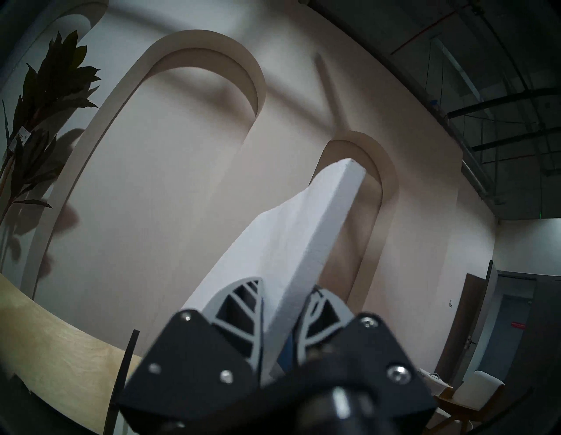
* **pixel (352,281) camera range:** 1.7 meters.
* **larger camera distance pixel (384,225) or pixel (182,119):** Pixel (384,225).
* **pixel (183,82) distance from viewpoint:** 1.3 meters.
